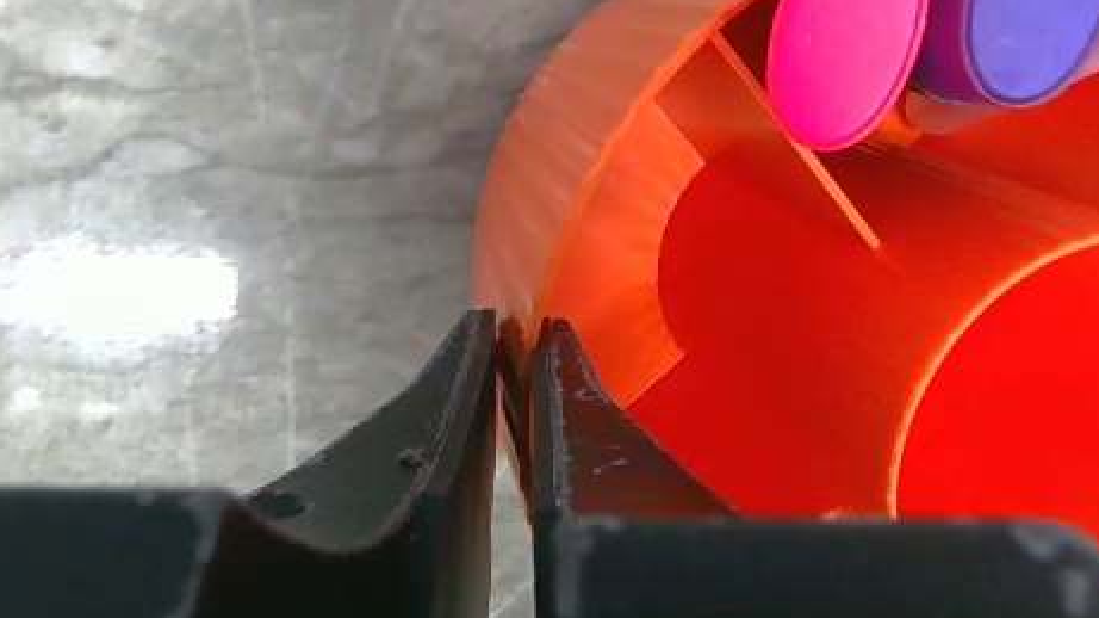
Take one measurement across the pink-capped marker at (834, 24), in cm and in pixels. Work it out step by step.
Physical size ≈ 2.0 cm
Endpoints: (777, 5), (915, 51)
Size in pixels = √((915 - 777)² + (51 - 5)²) = 145 px
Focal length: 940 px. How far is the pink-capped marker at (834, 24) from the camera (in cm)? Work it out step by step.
Depth = focal length · physical size / size in pixels = 940 · 2.0 / 145 = 13.0 cm
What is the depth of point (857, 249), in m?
0.15
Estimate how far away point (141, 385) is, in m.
0.21
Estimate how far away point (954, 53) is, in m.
0.12
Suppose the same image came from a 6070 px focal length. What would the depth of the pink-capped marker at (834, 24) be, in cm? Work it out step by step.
Depth = focal length · physical size / size in pixels = 6070 · 2.0 / 145 = 83.7 cm
